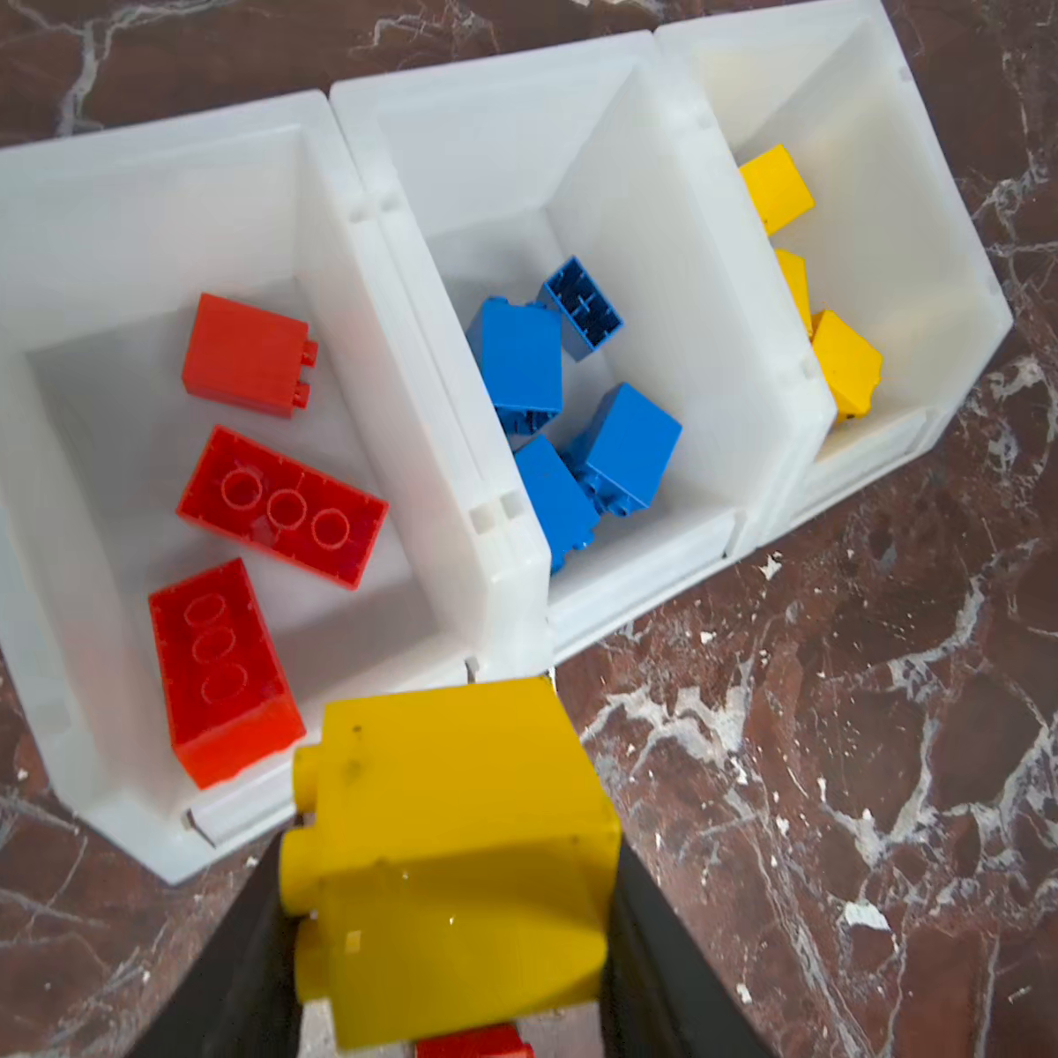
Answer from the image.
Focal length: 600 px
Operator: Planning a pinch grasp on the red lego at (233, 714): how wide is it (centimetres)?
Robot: 3.2
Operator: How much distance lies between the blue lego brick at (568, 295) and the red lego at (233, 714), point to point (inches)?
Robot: 7.2
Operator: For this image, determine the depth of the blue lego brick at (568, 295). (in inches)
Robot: 9.2
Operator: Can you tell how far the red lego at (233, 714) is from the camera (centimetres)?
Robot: 16.0
